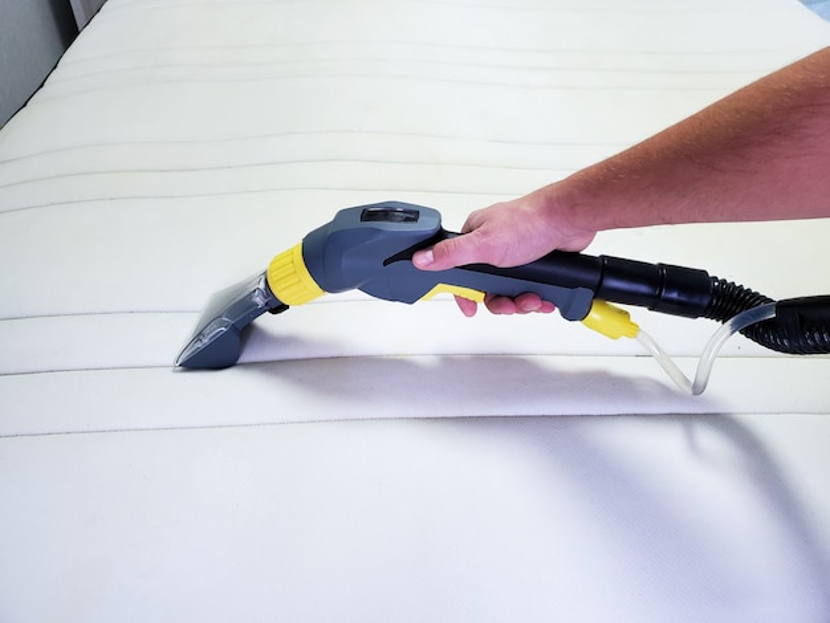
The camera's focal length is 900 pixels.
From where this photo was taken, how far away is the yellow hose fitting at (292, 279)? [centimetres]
~89.8 cm
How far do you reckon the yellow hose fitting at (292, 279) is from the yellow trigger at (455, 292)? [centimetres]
~16.5 cm
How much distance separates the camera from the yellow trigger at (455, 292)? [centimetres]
~91.9 cm
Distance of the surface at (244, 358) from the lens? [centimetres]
~94.1 cm
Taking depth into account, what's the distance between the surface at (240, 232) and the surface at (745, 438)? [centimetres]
~60.4 cm
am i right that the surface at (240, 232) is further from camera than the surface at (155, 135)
no
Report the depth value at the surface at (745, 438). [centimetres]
~86.6 cm
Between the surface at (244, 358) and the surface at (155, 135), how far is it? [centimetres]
~45.2 cm
